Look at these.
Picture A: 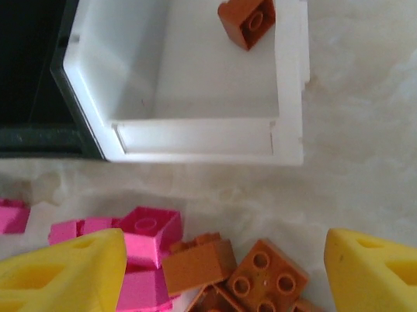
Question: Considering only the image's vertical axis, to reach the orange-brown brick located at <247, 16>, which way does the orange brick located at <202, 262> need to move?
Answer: up

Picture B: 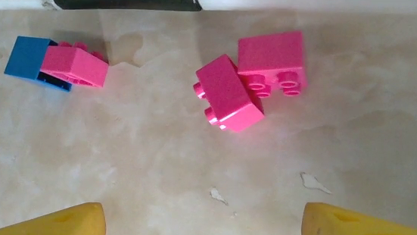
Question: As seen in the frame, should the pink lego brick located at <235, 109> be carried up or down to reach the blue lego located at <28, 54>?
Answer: up

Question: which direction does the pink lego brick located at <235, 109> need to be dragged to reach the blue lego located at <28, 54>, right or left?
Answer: left

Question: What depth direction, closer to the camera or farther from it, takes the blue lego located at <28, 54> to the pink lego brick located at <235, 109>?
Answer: closer

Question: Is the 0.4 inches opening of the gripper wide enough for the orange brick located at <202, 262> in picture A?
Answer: no

